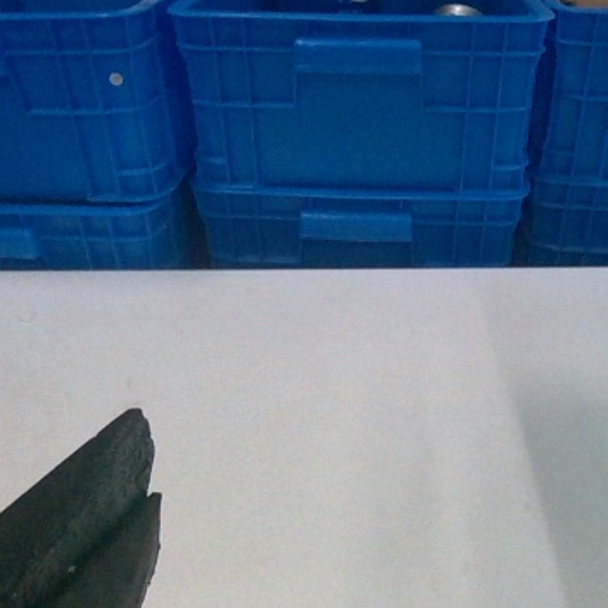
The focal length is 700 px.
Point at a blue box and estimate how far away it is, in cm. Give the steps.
Location: (403, 97)
Opposite edges: (189, 69), (534, 69)
Apparent size = 534 − 189 = 345 px
Real size ≈ 28.9 cm
Distance from the camera = focal length × real size / apparent size = 700 × 28.9 / 345 = 58.6 cm
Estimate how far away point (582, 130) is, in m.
0.644
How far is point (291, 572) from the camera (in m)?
0.356
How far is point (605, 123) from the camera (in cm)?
63.8
